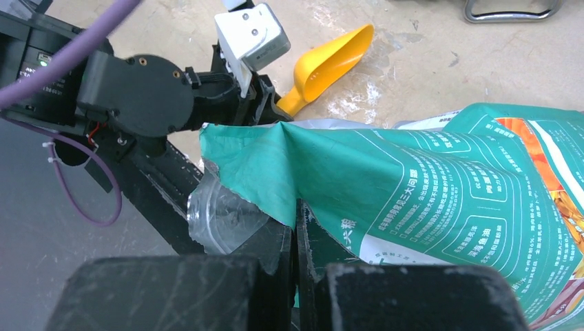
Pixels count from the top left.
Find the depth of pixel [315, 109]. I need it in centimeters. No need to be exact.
Approx. 42 cm
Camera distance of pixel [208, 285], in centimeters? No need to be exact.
Approx. 3 cm
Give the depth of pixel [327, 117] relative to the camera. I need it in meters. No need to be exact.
Approx. 0.41 m
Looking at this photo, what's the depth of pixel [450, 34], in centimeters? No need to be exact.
Approx. 39 cm
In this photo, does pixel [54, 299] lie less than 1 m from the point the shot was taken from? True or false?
True
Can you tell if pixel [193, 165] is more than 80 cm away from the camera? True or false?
False
